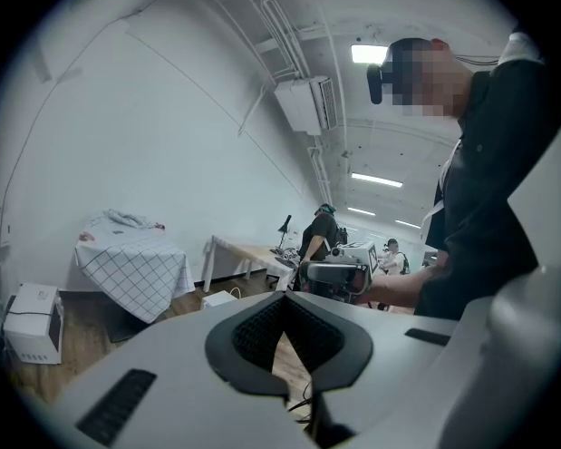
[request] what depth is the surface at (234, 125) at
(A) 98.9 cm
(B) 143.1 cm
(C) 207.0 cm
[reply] B
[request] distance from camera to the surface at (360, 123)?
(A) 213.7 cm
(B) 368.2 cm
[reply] A
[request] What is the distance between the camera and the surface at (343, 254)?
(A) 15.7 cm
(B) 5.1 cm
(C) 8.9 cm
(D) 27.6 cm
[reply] D
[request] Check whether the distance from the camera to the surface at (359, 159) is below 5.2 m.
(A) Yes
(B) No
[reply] A
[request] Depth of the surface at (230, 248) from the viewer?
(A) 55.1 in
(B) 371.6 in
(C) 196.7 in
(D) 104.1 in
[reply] A
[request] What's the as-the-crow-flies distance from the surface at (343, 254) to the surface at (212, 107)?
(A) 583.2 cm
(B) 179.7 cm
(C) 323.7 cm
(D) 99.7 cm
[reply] B
